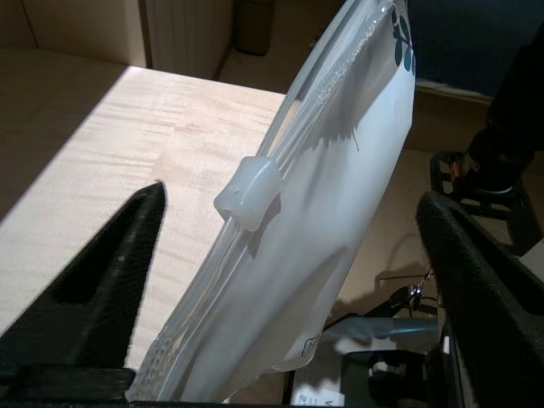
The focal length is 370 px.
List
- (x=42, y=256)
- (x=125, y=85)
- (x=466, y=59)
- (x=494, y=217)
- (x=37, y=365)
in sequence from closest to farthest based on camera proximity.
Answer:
(x=37, y=365)
(x=42, y=256)
(x=125, y=85)
(x=494, y=217)
(x=466, y=59)

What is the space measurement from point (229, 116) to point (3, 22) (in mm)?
268

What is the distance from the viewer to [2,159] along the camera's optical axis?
11.52 inches

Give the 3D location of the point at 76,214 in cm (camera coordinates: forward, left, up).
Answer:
(26.6, 14.3, -0.8)

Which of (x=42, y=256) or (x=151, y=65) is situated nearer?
(x=42, y=256)

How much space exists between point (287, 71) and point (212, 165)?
1.68 m

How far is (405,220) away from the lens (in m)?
1.32

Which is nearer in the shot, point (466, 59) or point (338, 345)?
point (338, 345)

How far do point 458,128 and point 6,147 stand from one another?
1.48m

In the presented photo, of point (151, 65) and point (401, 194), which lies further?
point (401, 194)

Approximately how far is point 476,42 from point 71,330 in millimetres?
1382

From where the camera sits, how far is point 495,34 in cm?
112.9

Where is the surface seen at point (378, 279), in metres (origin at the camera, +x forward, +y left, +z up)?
(1.148, -0.327, -0.233)

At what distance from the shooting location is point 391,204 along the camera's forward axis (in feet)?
4.46

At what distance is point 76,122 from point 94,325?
0.32m

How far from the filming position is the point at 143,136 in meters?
0.33

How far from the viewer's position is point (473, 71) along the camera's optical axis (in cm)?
122.1

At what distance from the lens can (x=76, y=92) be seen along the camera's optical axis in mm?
363

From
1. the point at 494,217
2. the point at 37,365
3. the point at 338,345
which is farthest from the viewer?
the point at 338,345

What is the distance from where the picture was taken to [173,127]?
13.60 inches

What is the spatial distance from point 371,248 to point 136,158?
102.2 cm

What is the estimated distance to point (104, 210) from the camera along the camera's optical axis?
0.892 feet

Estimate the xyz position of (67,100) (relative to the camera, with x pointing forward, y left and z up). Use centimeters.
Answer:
(35.3, 19.9, 10.1)
